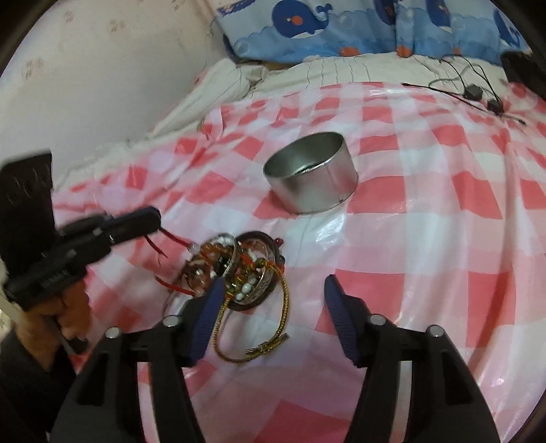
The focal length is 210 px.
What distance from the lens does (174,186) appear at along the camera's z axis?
0.36 metres

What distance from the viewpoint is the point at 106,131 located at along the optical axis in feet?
2.05

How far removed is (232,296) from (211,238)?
0.08 m

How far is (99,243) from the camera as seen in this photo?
0.11 meters

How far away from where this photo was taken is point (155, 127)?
0.62 m

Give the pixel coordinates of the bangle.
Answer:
(273, 326)

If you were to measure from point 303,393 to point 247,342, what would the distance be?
0.193 ft

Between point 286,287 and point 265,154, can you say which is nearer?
point 286,287

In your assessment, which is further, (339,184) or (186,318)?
(339,184)

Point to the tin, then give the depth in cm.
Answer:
(314, 180), 19.0 cm

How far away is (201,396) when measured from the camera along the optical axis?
114mm

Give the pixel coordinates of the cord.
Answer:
[174, 237]

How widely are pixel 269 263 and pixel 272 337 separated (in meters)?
0.06

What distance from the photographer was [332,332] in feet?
0.42

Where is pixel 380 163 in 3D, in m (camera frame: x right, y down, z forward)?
(0.124, -0.077, 0.215)

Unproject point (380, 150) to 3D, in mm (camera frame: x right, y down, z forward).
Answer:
(136, -100, 231)

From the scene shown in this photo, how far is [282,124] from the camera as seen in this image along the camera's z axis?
404 millimetres

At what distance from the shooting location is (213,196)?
282 millimetres

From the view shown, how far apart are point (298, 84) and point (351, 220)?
0.68m

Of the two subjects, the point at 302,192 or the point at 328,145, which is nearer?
the point at 302,192
